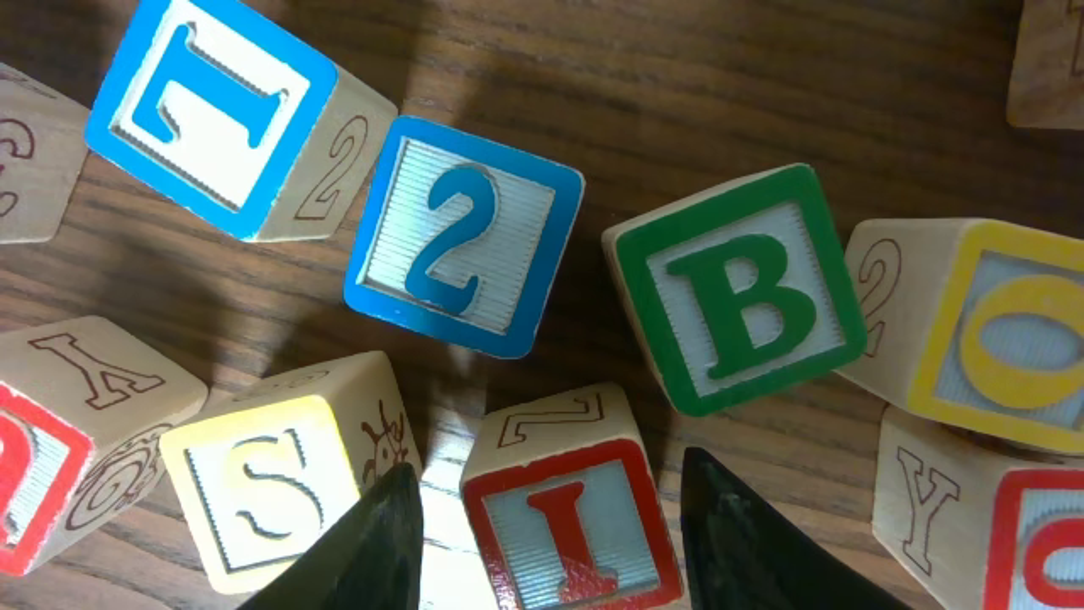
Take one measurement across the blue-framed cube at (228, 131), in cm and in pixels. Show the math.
True size ≈ 3.0 cm
Edge pixels: (184, 205), (288, 33)
Apparent size = √((288 - 184)² + (205 - 33)²) = 201 px
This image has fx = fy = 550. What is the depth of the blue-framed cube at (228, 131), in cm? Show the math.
Distance = focal length · true size / apparent size = 550 · 3.0 / 201 = 8.2 cm
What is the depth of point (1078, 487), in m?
0.082
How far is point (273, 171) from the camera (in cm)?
8.1
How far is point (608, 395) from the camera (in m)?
0.105
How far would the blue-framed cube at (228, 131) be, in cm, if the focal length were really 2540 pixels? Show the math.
Distance = focal length · true size / apparent size = 2540 · 3.0 / 201 = 37.9 cm
